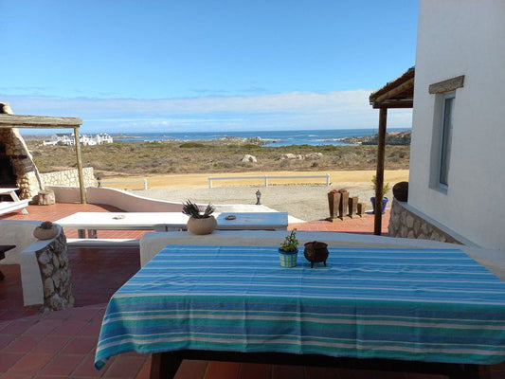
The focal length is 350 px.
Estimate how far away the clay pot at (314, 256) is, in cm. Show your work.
Opposite edges: (312, 241), (312, 267)
Real size ≈ 21.2 cm
Size in pixels = 267 - 241 = 26 px
Distance = focal length × real size / size in pixels = 350 × 21.2 / 26 = 285.4 cm
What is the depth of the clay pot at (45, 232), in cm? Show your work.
Opposite edges: (33, 234), (58, 232)
Real size ≈ 37.3 cm
Size in pixels = √((58 - 33)² + (234 - 232)²) = 25 px
Distance = focal length × real size / size in pixels = 350 × 37.3 / 25 = 522.2 cm
